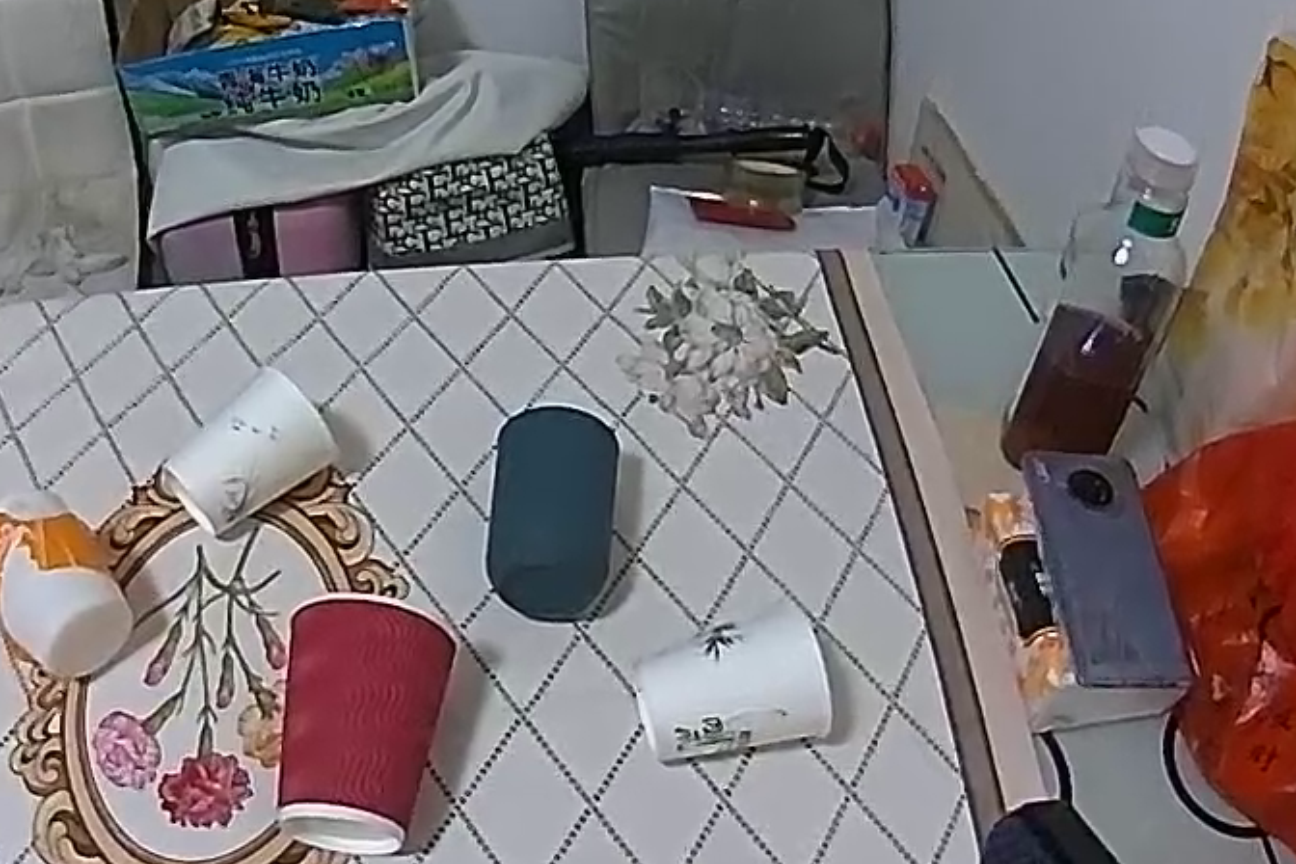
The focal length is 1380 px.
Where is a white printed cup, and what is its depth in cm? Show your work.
Pixel: (735, 683)
Edge pixels: (637, 703), (832, 674)
Size in the image = sqrt((832 - 637)^2 + (703 - 674)^2) = 197 px
Real size ≈ 10.8 cm
Depth = focal length * real size / size in the image = 1380 * 10.8 / 197 = 75.7 cm
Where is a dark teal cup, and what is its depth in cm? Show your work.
Pixel: (556, 510)
Edge pixels: (544, 620), (562, 407)
Size in the image = sqrt((562 - 544)^2 + (620 - 407)^2) = 214 px
Real size ≈ 13.4 cm
Depth = focal length * real size / size in the image = 1380 * 13.4 / 214 = 86.4 cm
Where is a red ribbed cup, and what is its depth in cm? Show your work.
Pixel: (363, 726)
Edge pixels: (342, 853), (382, 598)
Size in the image = sqrt((382 - 342)^2 + (853 - 598)^2) = 258 px
Real size ≈ 14.0 cm
Depth = focal length * real size / size in the image = 1380 * 14.0 / 258 = 74.9 cm
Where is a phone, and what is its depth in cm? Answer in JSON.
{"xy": [1111, 567], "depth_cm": 82.2}
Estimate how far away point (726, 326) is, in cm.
99.3
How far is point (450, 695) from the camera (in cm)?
78.7
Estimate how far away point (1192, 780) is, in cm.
80.7
